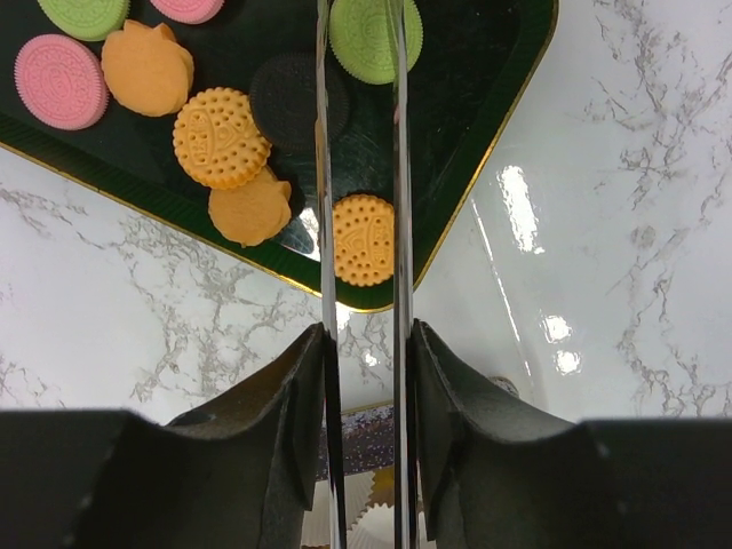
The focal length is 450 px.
- pixel (236, 289) depth: 26.1 cm
- camera range to pixel (352, 440): 24.8 cm
- pixel (536, 32) ↔ the dark tray located at (479, 114) distance: 4.2 cm
- the green cookie located at (364, 33) distance from pixel (352, 440): 20.5 cm
- the dark tray located at (479, 114) range from camera: 22.0 cm
- pixel (701, 508) to pixel (236, 289) dist: 25.2 cm
- estimated depth of the green cookie located at (364, 33): 19.7 cm
